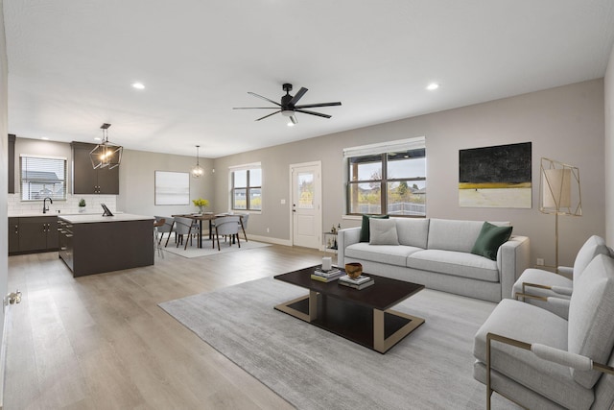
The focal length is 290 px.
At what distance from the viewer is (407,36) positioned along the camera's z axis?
2621 millimetres

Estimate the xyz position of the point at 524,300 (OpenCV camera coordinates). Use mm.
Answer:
(1694, 741, 2242)

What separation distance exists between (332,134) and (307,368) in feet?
16.9

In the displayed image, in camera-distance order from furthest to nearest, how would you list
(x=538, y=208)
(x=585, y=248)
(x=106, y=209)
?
(x=106, y=209) → (x=538, y=208) → (x=585, y=248)

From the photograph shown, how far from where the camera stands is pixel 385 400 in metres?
1.69

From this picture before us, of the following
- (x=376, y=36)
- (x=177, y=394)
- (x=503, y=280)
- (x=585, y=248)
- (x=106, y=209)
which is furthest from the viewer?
(x=106, y=209)

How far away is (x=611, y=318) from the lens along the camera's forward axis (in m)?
1.18

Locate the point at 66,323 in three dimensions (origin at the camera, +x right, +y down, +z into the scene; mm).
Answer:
(-2292, 1125, 2742)

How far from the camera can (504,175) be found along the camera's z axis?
4203 mm

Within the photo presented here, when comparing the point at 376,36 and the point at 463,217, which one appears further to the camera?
the point at 463,217

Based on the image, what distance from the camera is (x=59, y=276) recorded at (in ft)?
14.4

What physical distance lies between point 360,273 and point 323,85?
8.00 feet

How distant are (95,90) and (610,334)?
5265 millimetres

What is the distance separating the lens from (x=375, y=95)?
13.4 feet

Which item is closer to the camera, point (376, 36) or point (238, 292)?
point (376, 36)

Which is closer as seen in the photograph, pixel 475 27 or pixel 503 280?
pixel 475 27

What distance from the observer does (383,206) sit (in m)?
5.72

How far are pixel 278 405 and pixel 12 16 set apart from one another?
11.4ft

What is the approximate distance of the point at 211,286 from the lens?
3883mm

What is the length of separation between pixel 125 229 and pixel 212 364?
367cm

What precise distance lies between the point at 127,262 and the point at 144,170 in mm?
4423

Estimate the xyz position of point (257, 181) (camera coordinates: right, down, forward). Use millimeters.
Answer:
(-1475, -687, 8586)

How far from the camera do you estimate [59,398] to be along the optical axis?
67.6 inches
